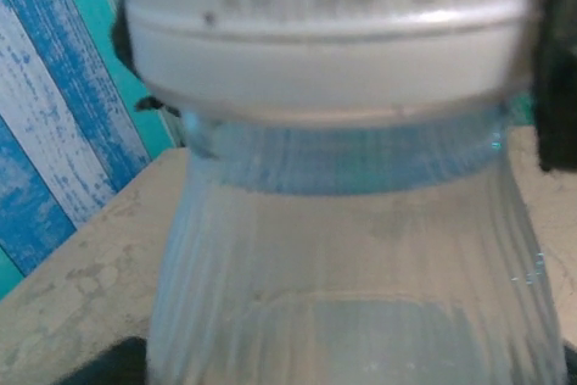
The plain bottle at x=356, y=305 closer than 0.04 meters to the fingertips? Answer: Yes
